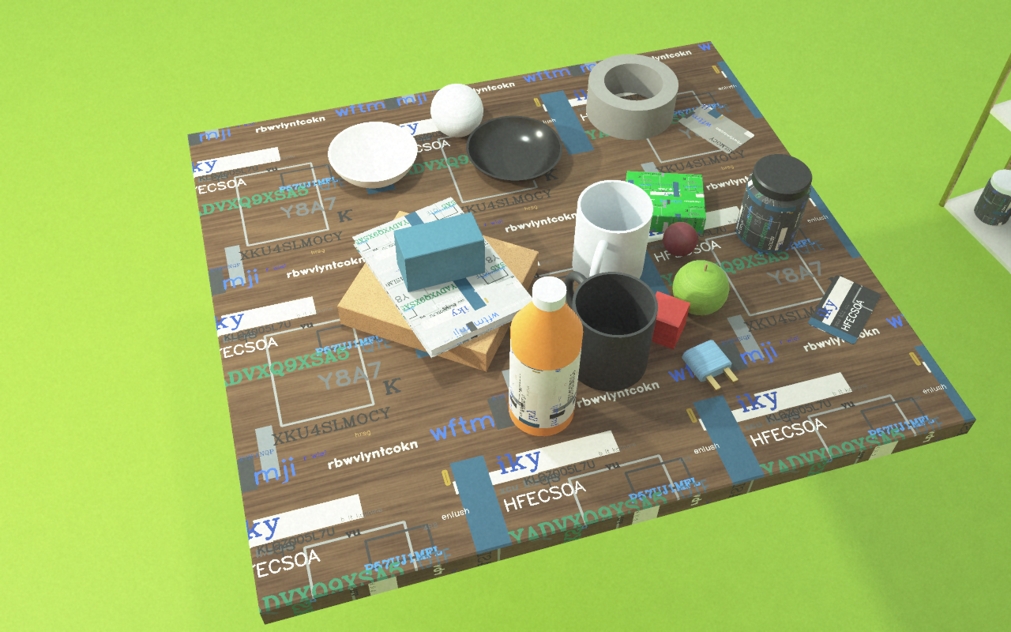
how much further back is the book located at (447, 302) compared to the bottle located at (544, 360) 0.5 ft.
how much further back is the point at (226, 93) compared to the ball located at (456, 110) 3.9 ft.
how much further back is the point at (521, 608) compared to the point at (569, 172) 1.2 ft.
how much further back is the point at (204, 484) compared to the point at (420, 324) 2.3 ft.
